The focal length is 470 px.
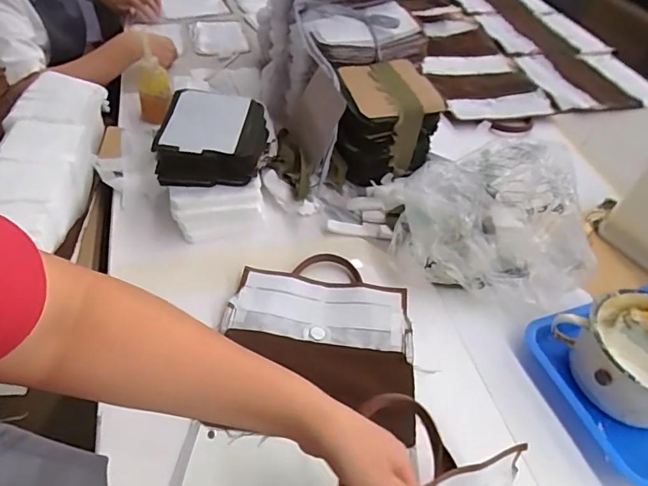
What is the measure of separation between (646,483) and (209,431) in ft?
1.538

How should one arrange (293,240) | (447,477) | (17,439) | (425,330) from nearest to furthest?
(17,439), (447,477), (425,330), (293,240)

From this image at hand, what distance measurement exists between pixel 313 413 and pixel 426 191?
0.388 meters

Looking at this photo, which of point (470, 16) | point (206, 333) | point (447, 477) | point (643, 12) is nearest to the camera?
point (206, 333)

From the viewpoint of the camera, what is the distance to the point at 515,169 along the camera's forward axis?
0.711 metres

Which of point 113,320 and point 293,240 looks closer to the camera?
point 113,320

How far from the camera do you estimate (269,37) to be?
1.045 meters

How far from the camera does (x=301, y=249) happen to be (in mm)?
741

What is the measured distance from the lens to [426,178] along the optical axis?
0.671 meters

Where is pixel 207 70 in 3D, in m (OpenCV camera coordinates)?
(-0.276, -0.411, 1.124)

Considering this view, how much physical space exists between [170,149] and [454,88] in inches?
27.08

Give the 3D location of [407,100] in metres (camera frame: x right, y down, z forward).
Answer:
(0.127, -0.217, 0.719)

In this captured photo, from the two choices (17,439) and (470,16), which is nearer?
(17,439)

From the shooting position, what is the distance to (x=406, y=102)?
0.718 meters

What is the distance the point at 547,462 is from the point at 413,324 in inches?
8.67

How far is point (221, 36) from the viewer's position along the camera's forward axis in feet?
4.274

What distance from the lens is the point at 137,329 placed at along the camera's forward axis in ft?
1.073

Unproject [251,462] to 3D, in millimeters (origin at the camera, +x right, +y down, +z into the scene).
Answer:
(-77, 235, 504)

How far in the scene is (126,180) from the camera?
0.803 meters

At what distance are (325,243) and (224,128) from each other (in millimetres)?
231

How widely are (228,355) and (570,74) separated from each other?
3.609ft

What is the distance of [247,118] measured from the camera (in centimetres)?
70.3

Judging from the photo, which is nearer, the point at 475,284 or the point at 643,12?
the point at 475,284
